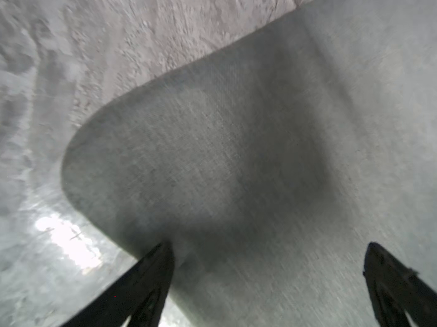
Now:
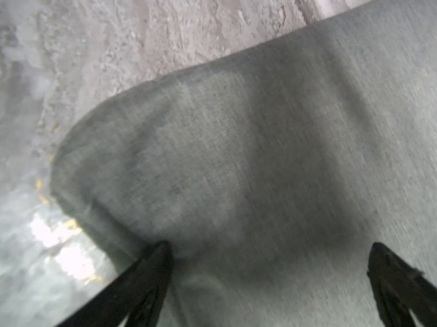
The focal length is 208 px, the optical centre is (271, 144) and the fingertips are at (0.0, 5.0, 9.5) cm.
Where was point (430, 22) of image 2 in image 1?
[395, 0]
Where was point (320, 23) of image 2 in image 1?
[302, 10]
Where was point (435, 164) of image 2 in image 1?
[401, 131]
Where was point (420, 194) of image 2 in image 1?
[388, 159]
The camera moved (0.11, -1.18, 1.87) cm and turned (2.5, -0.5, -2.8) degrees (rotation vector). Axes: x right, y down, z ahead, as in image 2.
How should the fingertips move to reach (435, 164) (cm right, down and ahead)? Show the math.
Match in image 1: (401, 131)
Lens distortion: small, but non-square pixels can throw off triangulation
Depth by eye ≈ 13.1 cm
Right of the camera = (x - centre x) · depth / focal length = (435 - 271) · 13.1 / 208 = 10.3 cm
Down from the camera = (y - centre y) · depth / focal length = (164 - 144) · 13.1 / 208 = 1.3 cm
Offset = (right, down, depth) - fingertips = (10.3, 1.3, 13.1) - (0.0, 5.0, 9.5) = (10.3, -3.7, 3.6) cm
Between the fingers? no
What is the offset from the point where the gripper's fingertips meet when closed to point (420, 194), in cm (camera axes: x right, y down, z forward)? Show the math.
Match in image 1: (388, 159)
Lens distortion: small, but non-square pixels can throw off triangulation
Depth by eye ≈ 12.7 cm
Right of the camera ≈ 9.1 cm
Down from the camera ≈ 2.9 cm
Offset = (right, down, depth) - fingertips = (9.1, 2.9, 12.7) - (0.0, 5.0, 9.5) = (9.1, -2.1, 3.2) cm
Between the fingers? no
